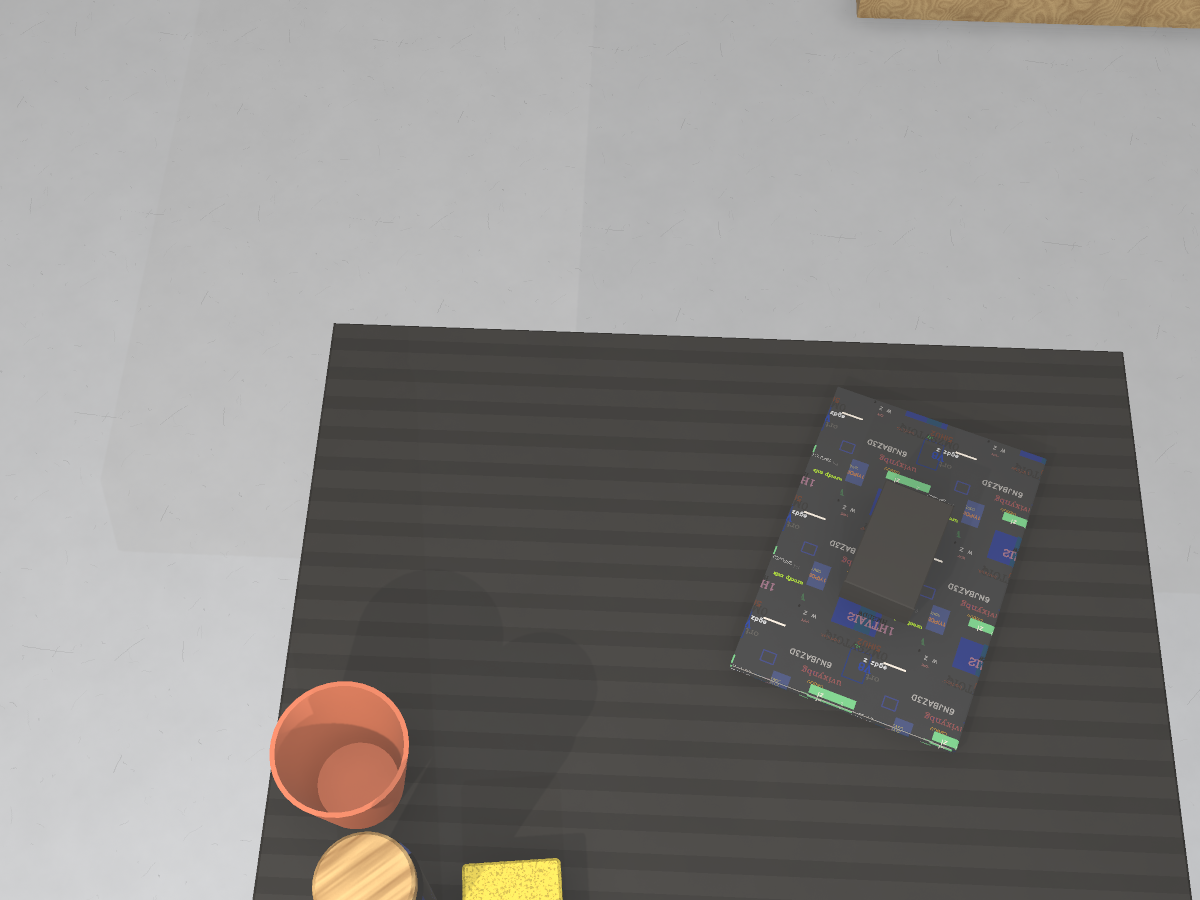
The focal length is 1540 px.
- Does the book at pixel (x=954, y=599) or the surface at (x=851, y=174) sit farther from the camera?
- The surface at (x=851, y=174)
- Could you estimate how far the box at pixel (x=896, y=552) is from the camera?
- Approximately 103.3 cm
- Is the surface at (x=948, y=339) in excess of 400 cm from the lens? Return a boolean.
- False
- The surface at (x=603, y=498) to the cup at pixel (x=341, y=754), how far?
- Approximately 25.3 cm
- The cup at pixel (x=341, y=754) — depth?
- Approximately 100.6 cm
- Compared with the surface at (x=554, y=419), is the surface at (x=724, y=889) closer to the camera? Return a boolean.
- True
